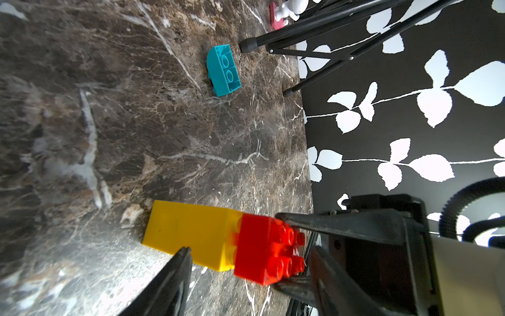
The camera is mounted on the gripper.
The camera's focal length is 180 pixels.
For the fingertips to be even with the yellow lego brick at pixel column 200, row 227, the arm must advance 1.7 cm.
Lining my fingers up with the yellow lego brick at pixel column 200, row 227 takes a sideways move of 2.9 cm to the left.
